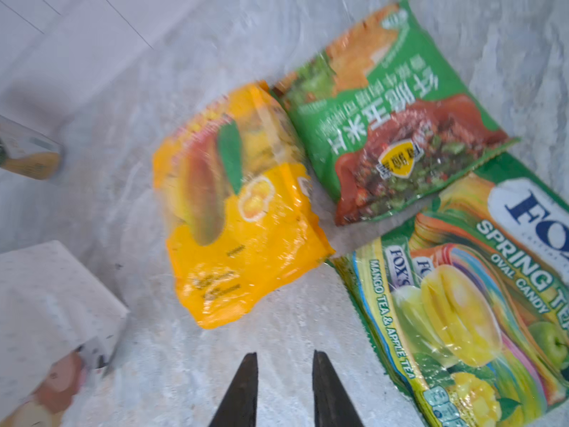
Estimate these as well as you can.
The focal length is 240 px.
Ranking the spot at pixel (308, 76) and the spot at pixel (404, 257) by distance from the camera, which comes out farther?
That would be the spot at pixel (308, 76).
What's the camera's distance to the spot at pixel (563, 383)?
Close to 4.8 inches.
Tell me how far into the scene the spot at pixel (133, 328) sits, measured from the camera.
Close to 10.4 inches.
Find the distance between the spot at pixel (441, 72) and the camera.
Estimated at 7.0 inches.
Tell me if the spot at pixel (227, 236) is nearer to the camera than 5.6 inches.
No.
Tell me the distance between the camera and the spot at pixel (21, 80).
I'd estimate 14.6 inches.
